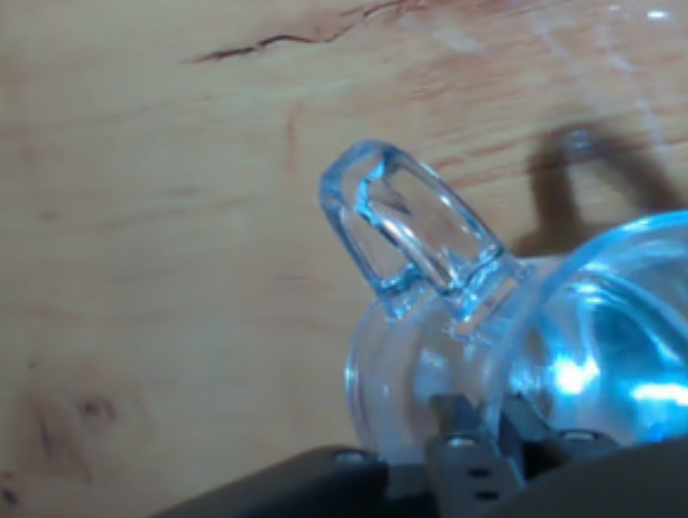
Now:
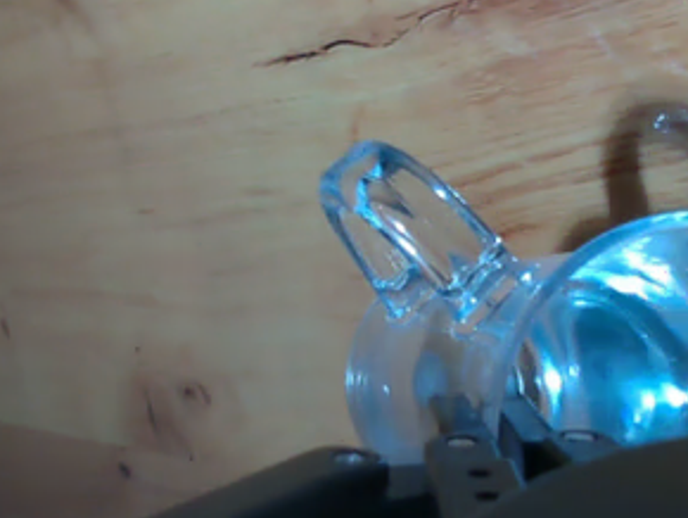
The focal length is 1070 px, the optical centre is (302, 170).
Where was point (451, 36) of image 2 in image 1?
[397, 32]
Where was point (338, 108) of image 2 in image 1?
[272, 104]
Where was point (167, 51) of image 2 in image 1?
[84, 46]
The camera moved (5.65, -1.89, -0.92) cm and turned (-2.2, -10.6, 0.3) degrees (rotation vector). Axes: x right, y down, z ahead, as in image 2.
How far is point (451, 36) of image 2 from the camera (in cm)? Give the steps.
In image 1: (397, 32)
Lens distortion: small
Without the rotation = (397, 32) rotated by (2.2, 10.6, -0.3) degrees = (603, -17)
Disparity in x = 603 - 451 = 152 px
Pixels from centre = 603 - 302 = 301 px
Depth = (focal length * move right - pixels from centre * move ahead) / disparity = (1070 * 5.65 - 301 * (-0.92)) / 152 = (6045.5 - (-276.92)) / 152 = 6322.42 / 152 = 41.6 cm
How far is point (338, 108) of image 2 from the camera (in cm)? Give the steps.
In image 1: (272, 104)
Lens distortion: small
Without the rotation = (272, 104) rotated by (2.2, 10.6, -0.3) degrees = (471, 61)
Disparity in x = 471 - 338 = 133 px
Pixels from centre = 471 - 302 = 169 px
Depth = (focal length * move right - pixels from centre * move ahead) / disparity = (1070 * 5.65 - 169 * (-0.92)) / 133 = (6045.5 - (-155.48)) / 133 = 6200.98 / 133 = 46.6 cm
